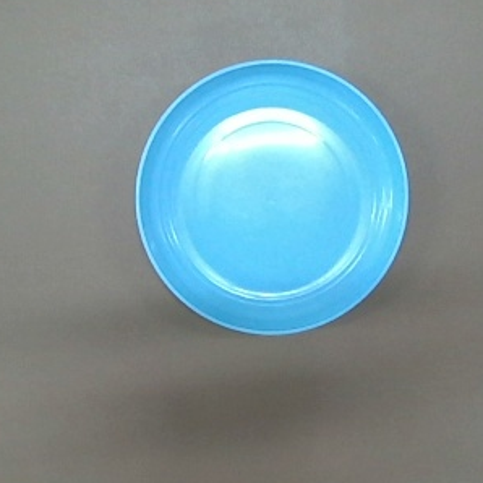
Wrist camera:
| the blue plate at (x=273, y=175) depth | 47.1 cm. |
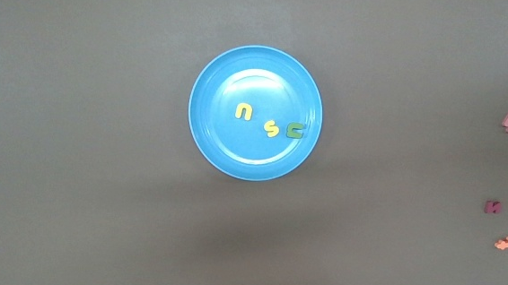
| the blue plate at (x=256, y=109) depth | 53.3 cm. |
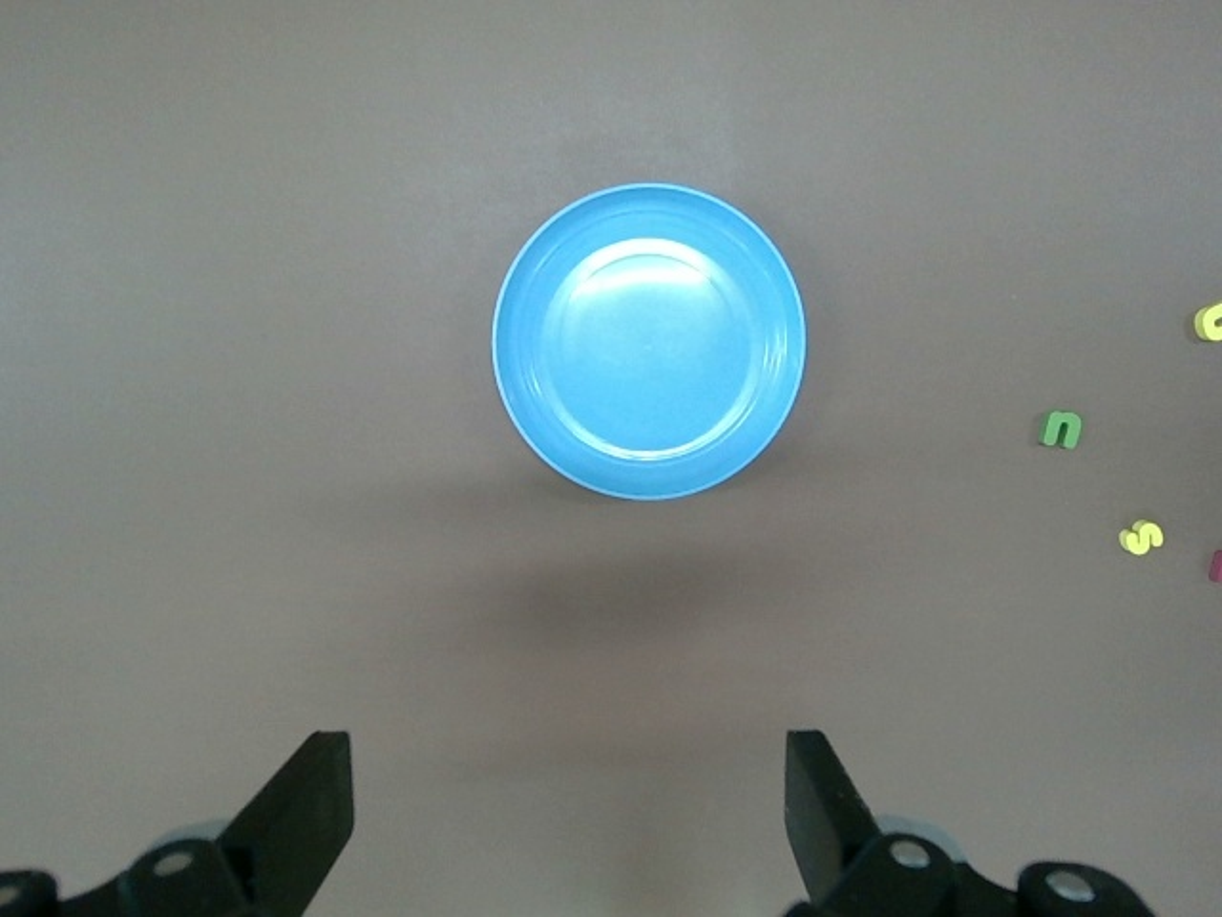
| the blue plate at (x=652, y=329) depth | 48.4 cm. |
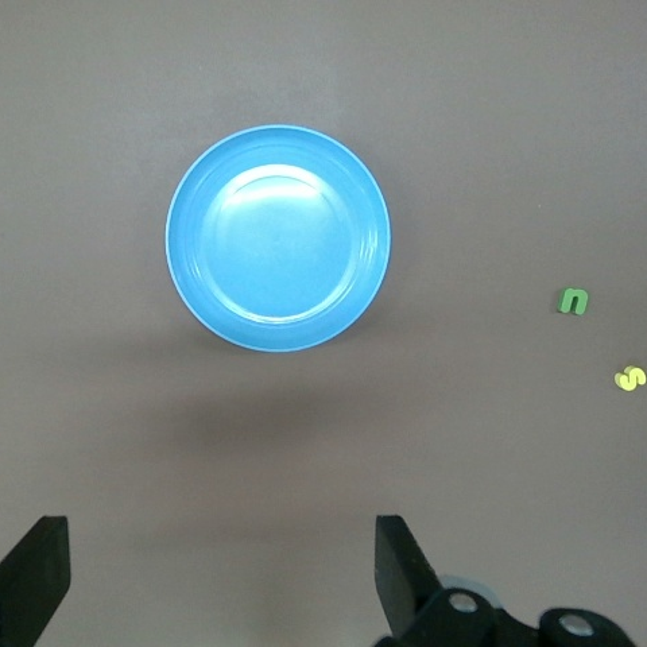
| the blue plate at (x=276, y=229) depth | 47.6 cm. |
